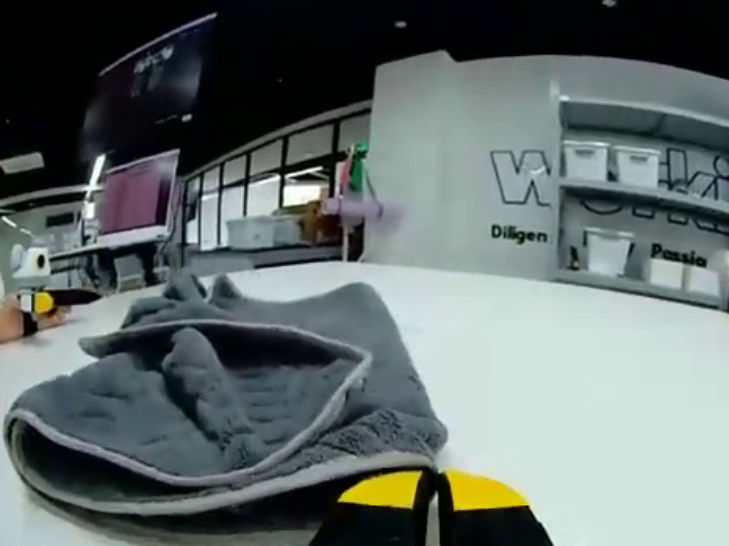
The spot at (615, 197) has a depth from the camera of 6 ft.
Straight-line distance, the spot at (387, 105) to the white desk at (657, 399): 10 ft.
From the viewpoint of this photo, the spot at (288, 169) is 16 ft away.
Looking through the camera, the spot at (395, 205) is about 9 ft away.
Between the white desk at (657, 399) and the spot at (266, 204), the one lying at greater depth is the spot at (266, 204).
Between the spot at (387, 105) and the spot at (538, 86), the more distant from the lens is the spot at (387, 105).
